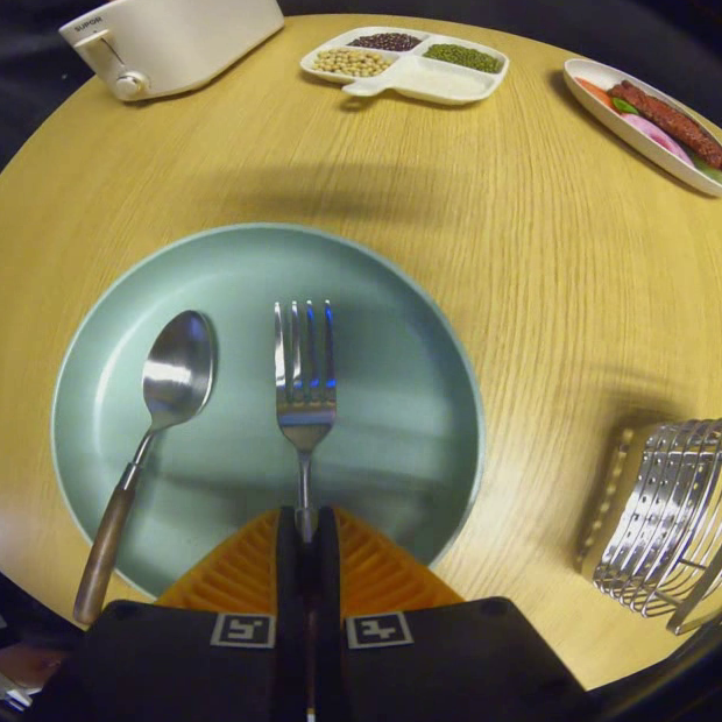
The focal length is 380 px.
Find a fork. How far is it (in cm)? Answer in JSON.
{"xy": [305, 383], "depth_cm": 15.6}
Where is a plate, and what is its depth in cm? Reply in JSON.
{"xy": [398, 459], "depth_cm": 14.9}
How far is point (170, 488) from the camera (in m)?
0.164
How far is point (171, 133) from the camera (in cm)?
23.2
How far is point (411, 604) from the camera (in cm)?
7.3
